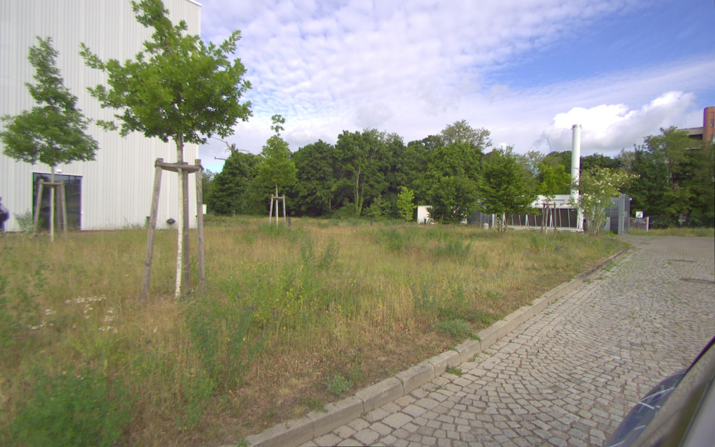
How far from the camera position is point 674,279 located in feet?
29.4

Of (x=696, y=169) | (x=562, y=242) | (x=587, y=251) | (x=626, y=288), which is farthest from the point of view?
(x=696, y=169)

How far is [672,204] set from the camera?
5087 cm

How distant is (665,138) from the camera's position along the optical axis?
53.0 m

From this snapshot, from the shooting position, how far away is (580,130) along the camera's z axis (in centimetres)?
3470

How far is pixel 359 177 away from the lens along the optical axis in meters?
75.8

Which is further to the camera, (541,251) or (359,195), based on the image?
(359,195)

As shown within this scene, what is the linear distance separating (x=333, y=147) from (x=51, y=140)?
217ft

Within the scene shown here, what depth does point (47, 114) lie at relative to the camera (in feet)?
36.4

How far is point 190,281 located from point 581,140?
125 feet

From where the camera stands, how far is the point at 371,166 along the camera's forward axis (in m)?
73.0

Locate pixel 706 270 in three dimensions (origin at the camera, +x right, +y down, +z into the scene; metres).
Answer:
(10.30, 1.45, 10.77)

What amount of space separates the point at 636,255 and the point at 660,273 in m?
5.42

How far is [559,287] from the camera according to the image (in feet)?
24.1

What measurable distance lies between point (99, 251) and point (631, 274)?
545 inches

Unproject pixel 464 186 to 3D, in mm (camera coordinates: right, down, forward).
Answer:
(11080, -3130, 36454)

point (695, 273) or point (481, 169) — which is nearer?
point (695, 273)

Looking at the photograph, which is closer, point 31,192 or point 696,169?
point 31,192

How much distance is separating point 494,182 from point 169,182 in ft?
62.3

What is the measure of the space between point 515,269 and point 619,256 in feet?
28.3

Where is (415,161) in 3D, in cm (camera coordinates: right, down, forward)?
(1059, -937, 6245)

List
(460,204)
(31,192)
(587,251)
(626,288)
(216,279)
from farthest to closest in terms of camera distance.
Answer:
(460,204)
(31,192)
(587,251)
(626,288)
(216,279)

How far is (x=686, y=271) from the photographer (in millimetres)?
10486
